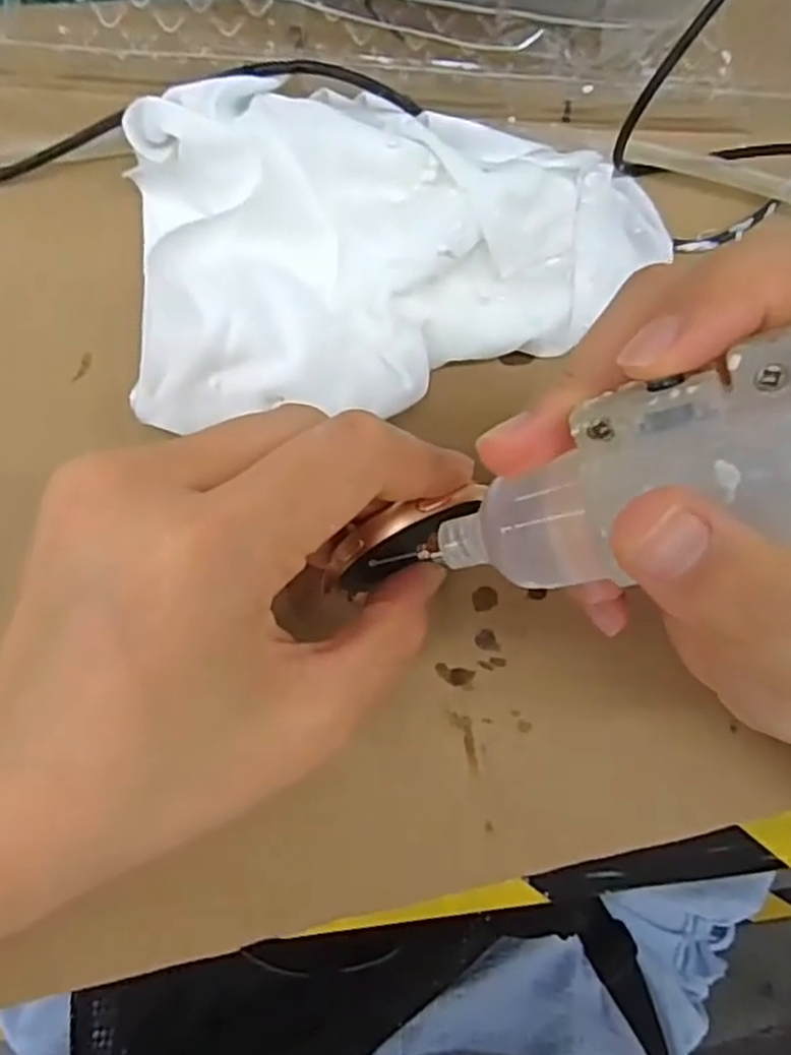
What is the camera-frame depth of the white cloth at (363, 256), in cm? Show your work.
Edge pixels: (144, 256), (671, 242)
Real size parallel to the image plane ≈ 13.9 cm
Size in pixels = √((671 - 144)² + (256 - 242)²) = 527 px
Focal length ≈ 760 px
Distance from the camera = focal length × real size / size in pixels = 760 × 13.9 / 527 = 20.0 cm
